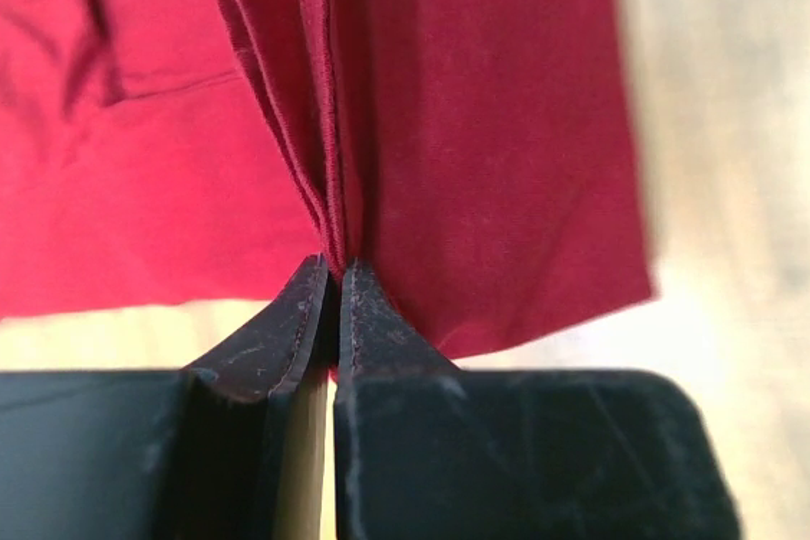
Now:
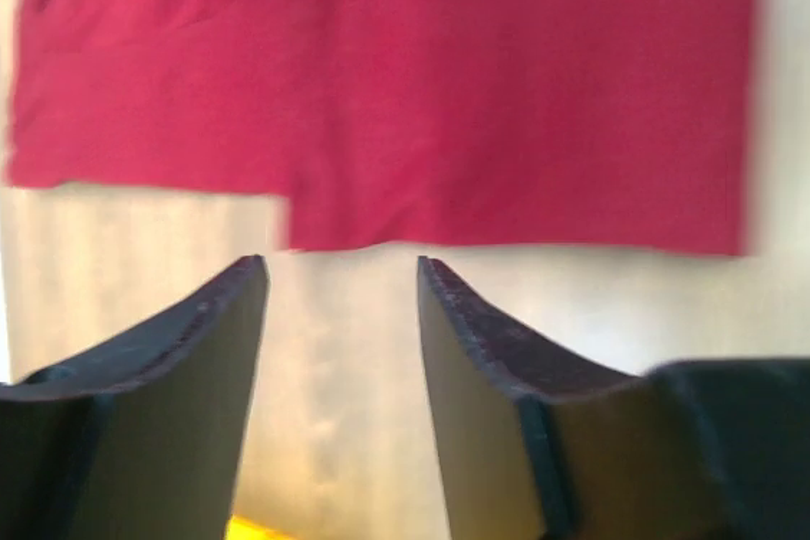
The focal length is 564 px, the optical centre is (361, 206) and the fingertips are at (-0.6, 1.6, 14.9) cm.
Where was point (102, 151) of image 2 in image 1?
[26, 287]
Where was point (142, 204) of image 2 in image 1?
[74, 327]
